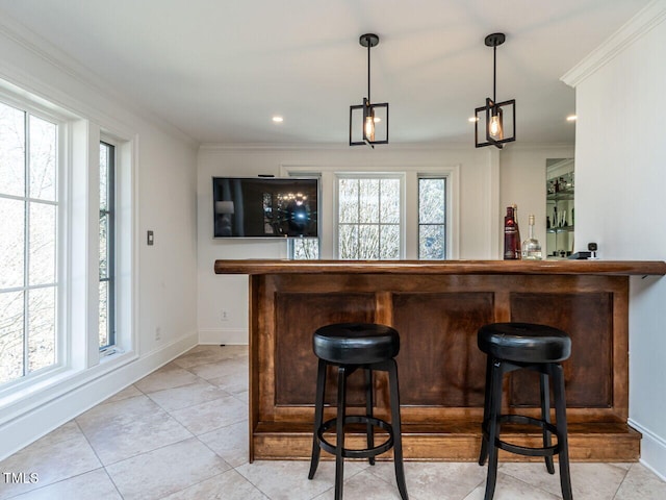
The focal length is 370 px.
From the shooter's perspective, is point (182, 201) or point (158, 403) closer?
point (158, 403)

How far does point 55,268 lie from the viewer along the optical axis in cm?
256

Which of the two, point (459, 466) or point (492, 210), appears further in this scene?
point (492, 210)

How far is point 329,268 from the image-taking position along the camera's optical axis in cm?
171

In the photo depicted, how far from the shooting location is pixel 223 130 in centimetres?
392

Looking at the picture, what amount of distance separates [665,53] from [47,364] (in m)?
4.03

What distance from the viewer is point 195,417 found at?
252 centimetres

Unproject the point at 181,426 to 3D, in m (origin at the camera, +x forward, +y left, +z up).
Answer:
(2.38, 0.98, -1.14)

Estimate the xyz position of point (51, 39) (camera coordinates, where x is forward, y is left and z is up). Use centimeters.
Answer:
(217, 166, 124)

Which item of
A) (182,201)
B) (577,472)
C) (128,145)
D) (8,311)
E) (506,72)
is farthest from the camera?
(182,201)

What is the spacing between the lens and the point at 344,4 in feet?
6.12

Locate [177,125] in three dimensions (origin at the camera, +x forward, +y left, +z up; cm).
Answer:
(375, 158, 126)

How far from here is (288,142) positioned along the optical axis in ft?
14.1

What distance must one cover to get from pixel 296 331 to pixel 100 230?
2.03 m

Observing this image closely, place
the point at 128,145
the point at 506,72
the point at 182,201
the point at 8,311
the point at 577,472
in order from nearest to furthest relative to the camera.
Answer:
the point at 577,472, the point at 8,311, the point at 506,72, the point at 128,145, the point at 182,201

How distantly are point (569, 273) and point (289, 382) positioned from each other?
150 cm

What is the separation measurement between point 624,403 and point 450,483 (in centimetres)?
110

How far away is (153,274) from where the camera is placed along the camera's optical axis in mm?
3535

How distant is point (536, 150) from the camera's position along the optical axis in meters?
4.34

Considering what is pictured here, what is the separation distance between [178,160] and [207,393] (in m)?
2.46

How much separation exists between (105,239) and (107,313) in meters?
0.62

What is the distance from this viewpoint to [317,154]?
4.47 m

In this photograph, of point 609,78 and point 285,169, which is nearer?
point 609,78
